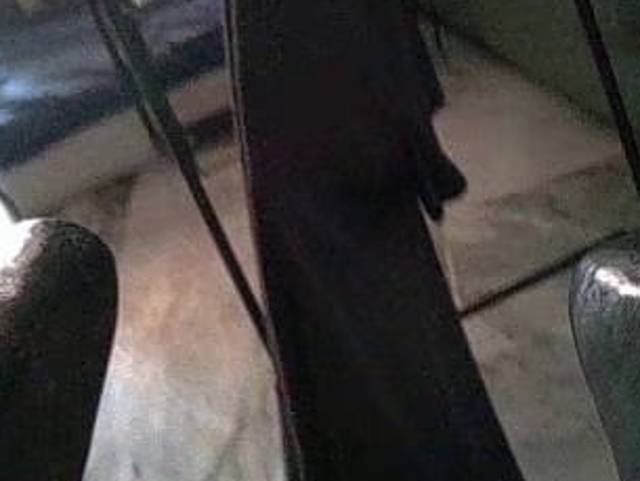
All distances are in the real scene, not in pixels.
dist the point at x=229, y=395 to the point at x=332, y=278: 657mm
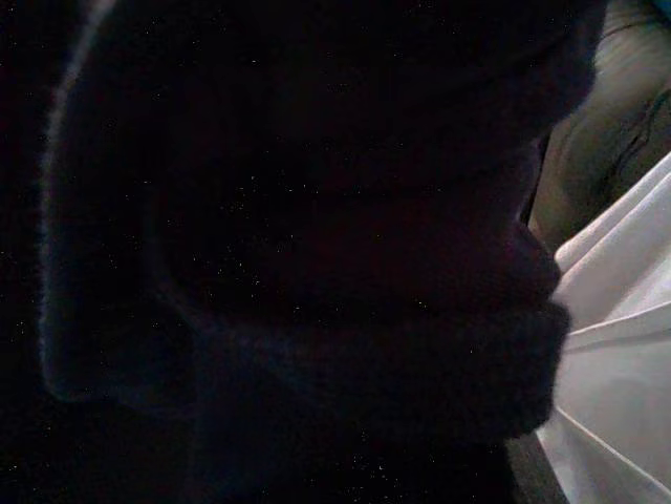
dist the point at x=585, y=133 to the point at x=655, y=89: 77mm
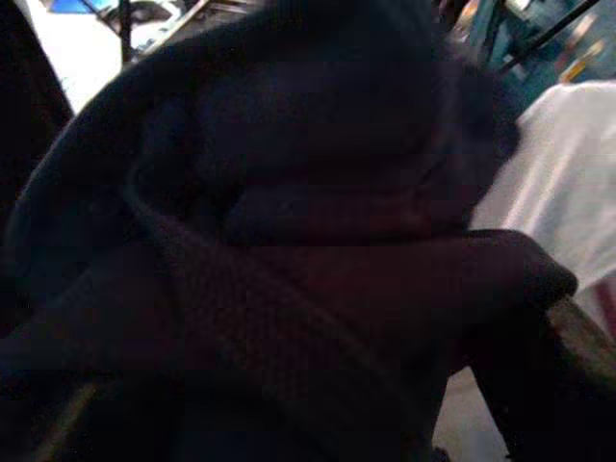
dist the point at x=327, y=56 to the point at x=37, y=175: 51mm
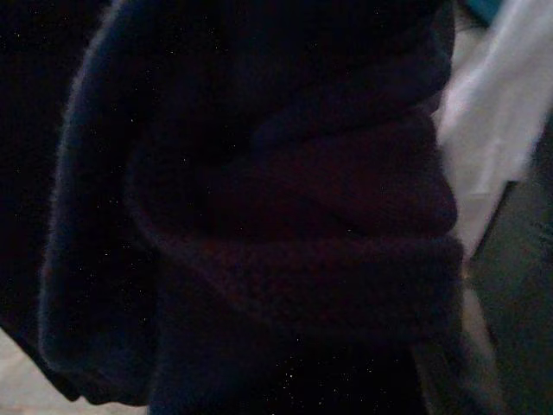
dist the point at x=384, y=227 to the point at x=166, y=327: 42mm
